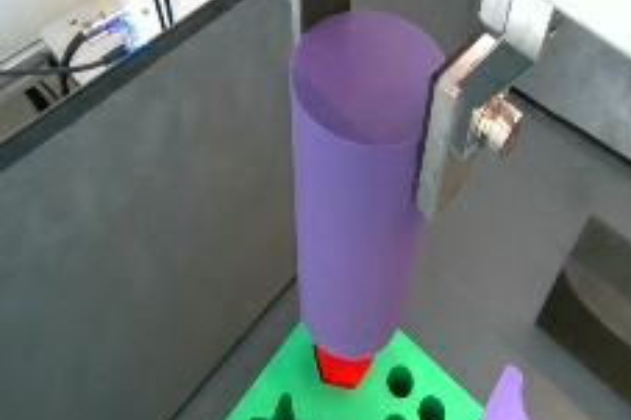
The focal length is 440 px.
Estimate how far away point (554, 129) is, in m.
0.574
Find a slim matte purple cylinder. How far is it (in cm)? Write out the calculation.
Pixel: (359, 79)
Opposite edges: (297, 176), (412, 191)
Span in the image = √((412 − 297)² + (191 − 176)²) = 116 px
True span ≈ 3.9 cm
Distance = focal length × true span ÷ span in the image = 440 × 3.9 ÷ 116 = 14.8 cm
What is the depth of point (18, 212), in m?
0.336
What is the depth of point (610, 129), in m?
0.541
